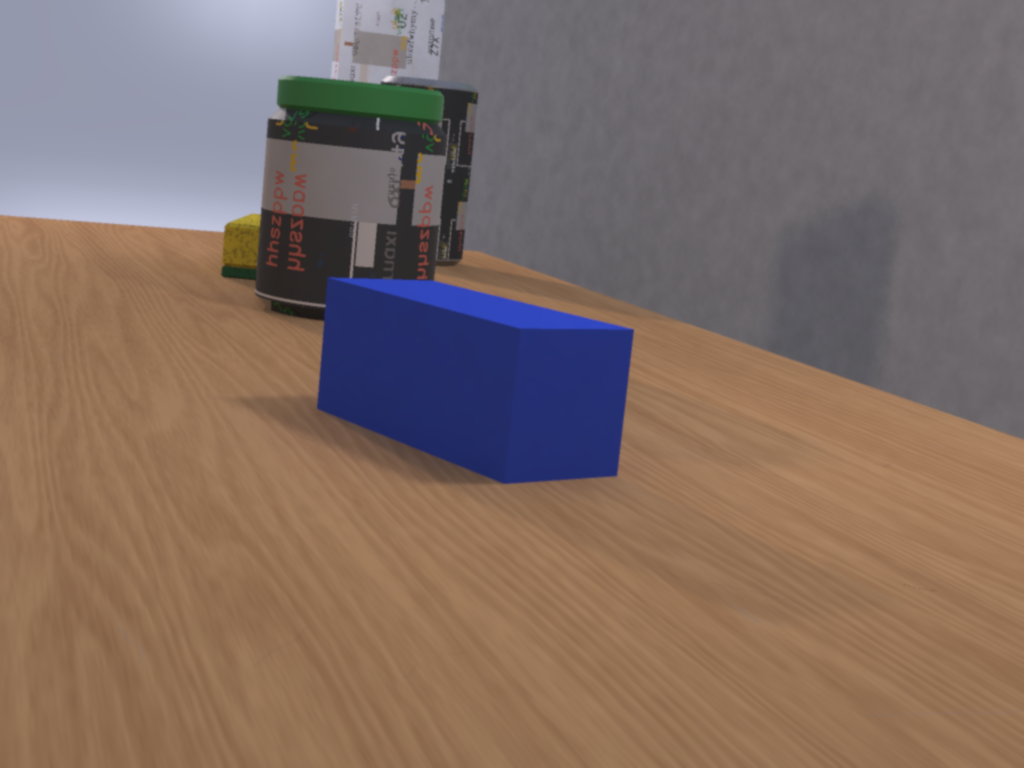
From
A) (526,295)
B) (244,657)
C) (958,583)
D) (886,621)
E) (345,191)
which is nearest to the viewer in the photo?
(244,657)

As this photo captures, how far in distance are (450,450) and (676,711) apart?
0.182 m

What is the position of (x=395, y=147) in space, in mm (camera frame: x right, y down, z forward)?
(-52, -105, 683)

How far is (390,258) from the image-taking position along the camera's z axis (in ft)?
2.270

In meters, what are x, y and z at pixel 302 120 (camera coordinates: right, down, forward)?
(-0.093, -0.117, 0.682)

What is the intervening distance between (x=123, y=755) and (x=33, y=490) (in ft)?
0.492

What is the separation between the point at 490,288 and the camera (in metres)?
0.919

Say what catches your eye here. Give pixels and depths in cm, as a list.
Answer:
- jar [348, 189]: 68.0 cm

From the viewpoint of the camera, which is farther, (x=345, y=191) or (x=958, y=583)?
(x=345, y=191)

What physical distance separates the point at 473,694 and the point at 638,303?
4.318 metres

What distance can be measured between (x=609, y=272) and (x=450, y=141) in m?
3.688

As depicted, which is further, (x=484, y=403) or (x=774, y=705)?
(x=484, y=403)

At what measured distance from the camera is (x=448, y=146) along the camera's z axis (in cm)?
101.3

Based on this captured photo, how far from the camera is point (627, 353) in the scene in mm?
426

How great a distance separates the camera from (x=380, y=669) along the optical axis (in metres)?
0.261

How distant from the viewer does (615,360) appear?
424 millimetres

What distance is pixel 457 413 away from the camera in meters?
0.425

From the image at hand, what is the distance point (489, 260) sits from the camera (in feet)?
3.677
